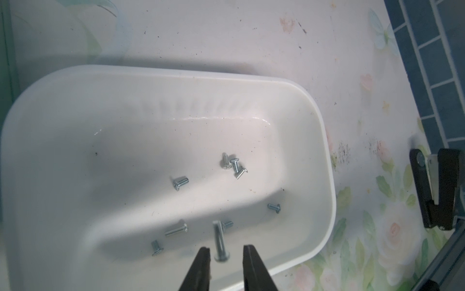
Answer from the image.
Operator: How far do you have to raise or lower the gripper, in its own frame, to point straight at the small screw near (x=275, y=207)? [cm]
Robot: down by 7.0
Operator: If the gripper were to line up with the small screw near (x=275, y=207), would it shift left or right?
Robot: right
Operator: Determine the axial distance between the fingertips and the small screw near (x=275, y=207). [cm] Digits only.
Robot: 10.2
